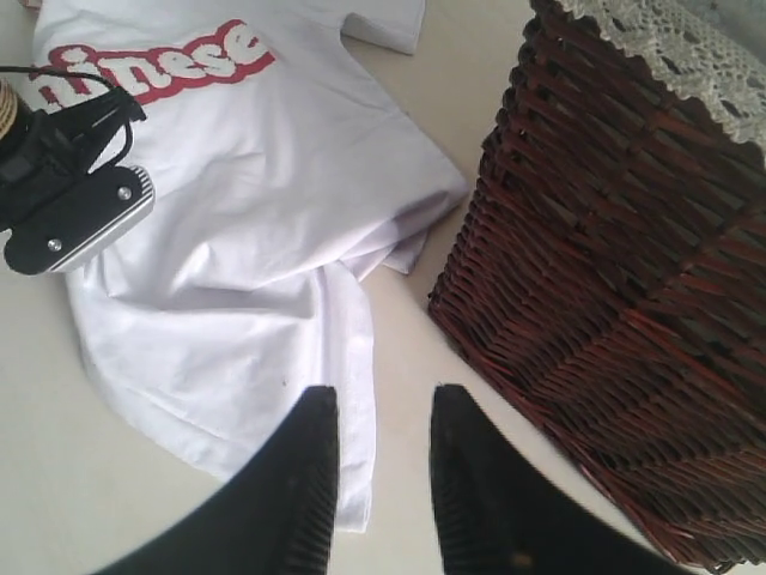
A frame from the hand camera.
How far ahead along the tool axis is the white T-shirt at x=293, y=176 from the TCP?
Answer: 409 mm from the fingertips.
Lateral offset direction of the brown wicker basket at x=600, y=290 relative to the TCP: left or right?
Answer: From what I can see, right.
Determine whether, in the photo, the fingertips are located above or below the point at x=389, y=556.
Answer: In the photo, the fingertips are above the point at x=389, y=556.
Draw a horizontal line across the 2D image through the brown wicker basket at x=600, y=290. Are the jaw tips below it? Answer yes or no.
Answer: Yes.
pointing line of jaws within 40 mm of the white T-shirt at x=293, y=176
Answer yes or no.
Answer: no
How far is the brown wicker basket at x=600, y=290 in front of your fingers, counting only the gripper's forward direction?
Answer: Something like 175 mm.
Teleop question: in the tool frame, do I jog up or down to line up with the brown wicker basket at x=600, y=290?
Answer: Shift down.
